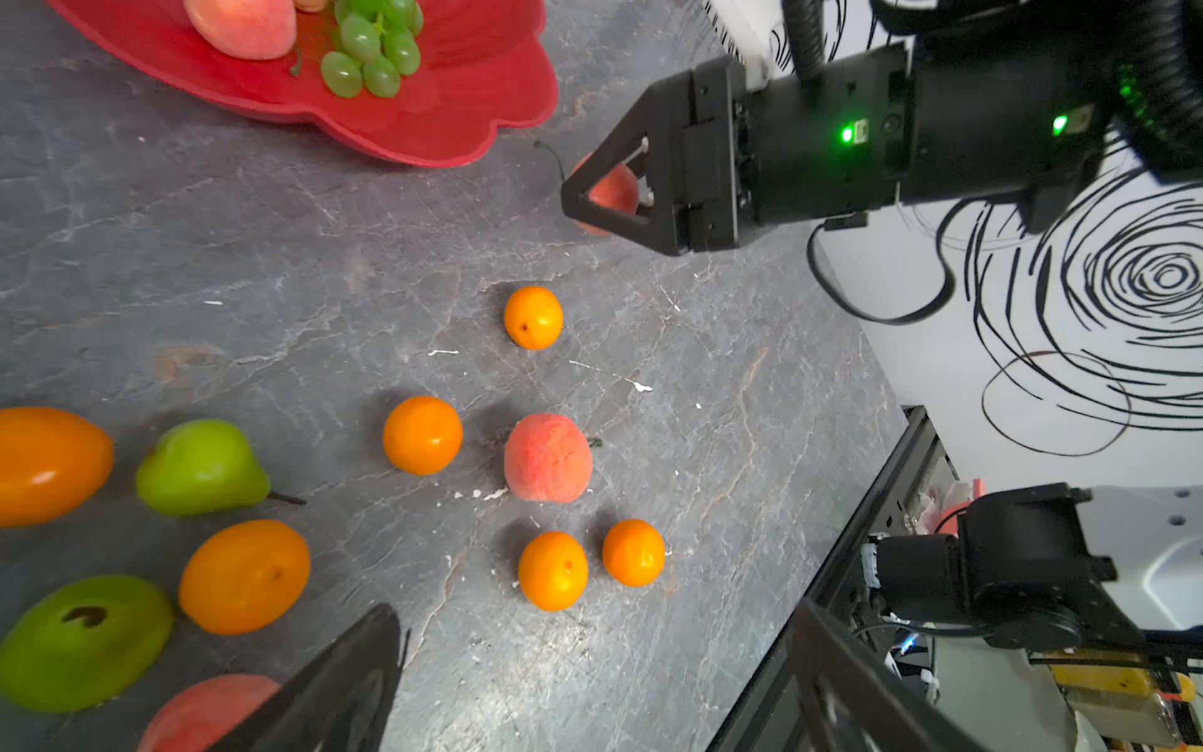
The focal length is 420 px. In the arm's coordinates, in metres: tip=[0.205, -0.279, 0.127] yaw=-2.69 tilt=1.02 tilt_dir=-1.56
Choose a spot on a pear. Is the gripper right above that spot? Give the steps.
Pear: at (200, 469)
Spot straight below the gripper: (440, 599)
Offset right in the image ≈ -0.089 m
Offset up in the image ≈ 0.037 m
Image right, in the arm's axes = (cos(yaw), sin(yaw)) = (cos(-2.69), sin(-2.69)) = (-0.900, -0.436)
Image up, in the arm's axes = (-sin(yaw), cos(yaw)) = (0.436, -0.900)
Move = offset right × image right + offset up × image up = -0.089 × (-0.900, -0.436) + 0.037 × (0.436, -0.900) = (0.096, 0.006) m
New position = tip + move = (0.205, -0.279) + (0.096, 0.006) = (0.301, -0.273) m
Distance to move = √(0.096² + 0.006²) = 0.096 m
Lined up (within 0.02 m)? 0.096 ≥ 0.02, so no
